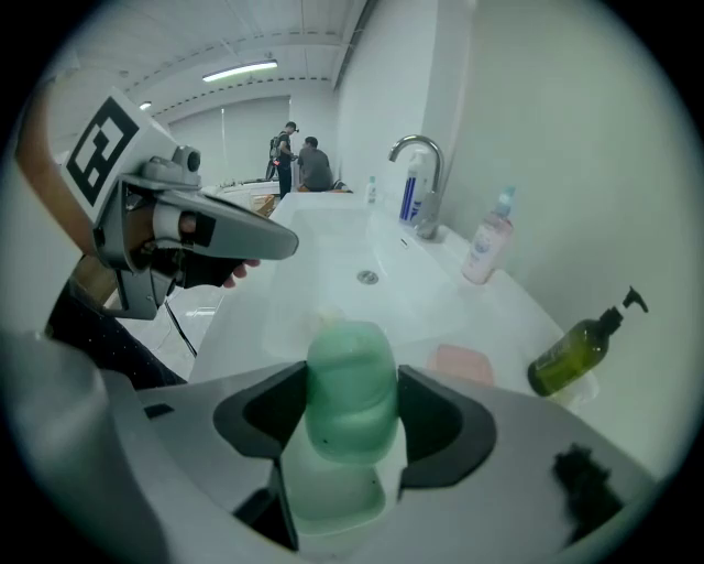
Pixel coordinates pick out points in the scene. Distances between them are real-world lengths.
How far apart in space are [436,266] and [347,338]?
0.310m

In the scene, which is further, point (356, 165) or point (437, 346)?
point (356, 165)

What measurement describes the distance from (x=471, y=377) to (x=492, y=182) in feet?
1.940

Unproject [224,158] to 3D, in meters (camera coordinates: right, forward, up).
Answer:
(-3.181, 2.878, 3.103)

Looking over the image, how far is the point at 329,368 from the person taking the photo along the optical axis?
99mm

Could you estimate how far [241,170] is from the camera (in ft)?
10.310

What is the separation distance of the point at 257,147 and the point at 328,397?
4871 millimetres

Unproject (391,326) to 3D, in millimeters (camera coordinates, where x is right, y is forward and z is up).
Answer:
(89, 388, -102)

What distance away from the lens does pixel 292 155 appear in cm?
276.7

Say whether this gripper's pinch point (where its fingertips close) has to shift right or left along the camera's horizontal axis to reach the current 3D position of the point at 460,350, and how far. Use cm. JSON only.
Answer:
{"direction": "right", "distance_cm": 14.0}

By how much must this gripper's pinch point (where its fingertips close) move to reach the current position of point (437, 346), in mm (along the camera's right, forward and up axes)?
(114, 88, -28)

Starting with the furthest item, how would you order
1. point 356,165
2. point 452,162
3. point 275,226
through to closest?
point 356,165, point 452,162, point 275,226

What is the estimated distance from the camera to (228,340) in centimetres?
16.0

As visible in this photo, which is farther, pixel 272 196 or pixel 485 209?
pixel 272 196

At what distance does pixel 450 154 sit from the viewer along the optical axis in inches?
20.46

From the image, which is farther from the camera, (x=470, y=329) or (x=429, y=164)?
(x=429, y=164)

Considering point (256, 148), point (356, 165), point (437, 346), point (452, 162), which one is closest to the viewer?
point (437, 346)

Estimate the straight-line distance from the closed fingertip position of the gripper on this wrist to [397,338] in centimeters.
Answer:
28.6

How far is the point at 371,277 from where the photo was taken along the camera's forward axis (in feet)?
1.704

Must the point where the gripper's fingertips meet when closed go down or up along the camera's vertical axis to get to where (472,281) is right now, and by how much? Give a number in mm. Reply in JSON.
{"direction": "up", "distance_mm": 59}

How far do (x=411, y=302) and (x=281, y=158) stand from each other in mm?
3770

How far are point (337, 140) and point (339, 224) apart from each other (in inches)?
120.09

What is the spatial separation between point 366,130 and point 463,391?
61.66 inches

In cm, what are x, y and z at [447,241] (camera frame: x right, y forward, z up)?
(25.1, 40.7, 11.4)

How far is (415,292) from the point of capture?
400mm

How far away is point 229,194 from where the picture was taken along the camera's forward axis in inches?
54.20

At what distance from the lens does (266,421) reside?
62 millimetres
